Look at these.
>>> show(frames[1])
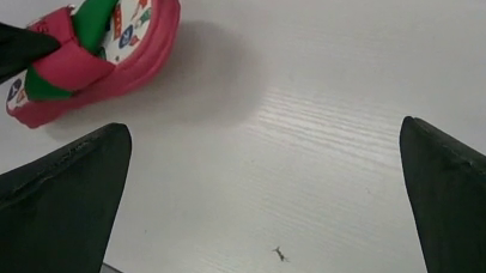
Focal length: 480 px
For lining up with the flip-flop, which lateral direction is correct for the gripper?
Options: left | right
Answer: left
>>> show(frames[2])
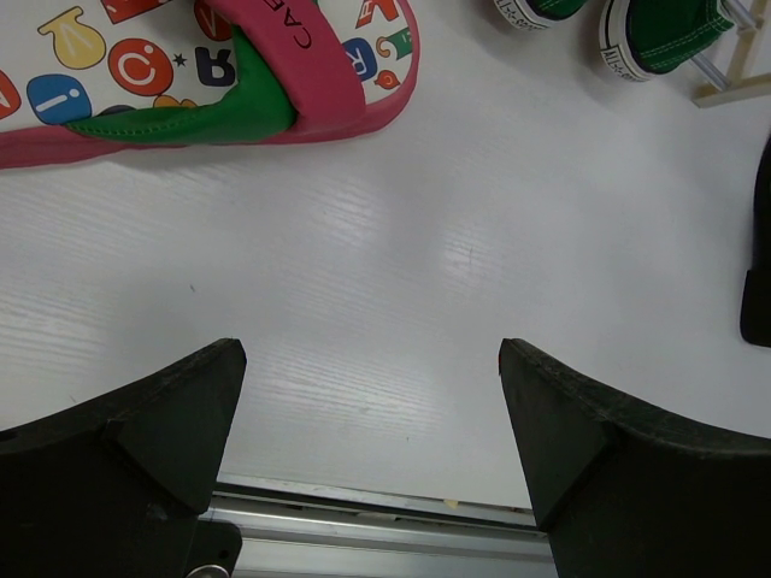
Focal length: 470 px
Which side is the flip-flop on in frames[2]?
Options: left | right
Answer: left
